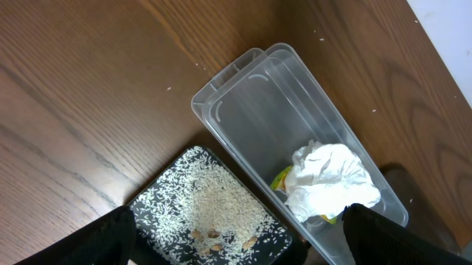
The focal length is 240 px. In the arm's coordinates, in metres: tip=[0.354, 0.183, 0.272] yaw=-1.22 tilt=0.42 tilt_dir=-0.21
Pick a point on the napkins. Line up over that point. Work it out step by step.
Napkins: at (332, 180)
Where the gripper would land: (194, 135)
Gap right in the image ≈ 0.193 m
Gap up in the image ≈ -0.060 m
Image right, in the arm's axes = (cos(yaw), sin(yaw)) = (cos(-1.22), sin(-1.22)) = (0.344, -0.939)
Image up, in the arm's axes = (-sin(yaw), cos(yaw)) = (0.939, 0.344)
Move = gap right × image right + gap up × image up = 0.193 × (0.344, -0.939) + (-0.060) × (0.939, 0.344) = (0.010, -0.202) m
Goal = tip + move = (0.354, 0.183) + (0.010, -0.202) = (0.364, -0.019) m
Distance to move = √(0.010² + (-0.202)²) = 0.202 m
Already lined up (within 0.02 m)? 0.202 ≥ 0.02, so no
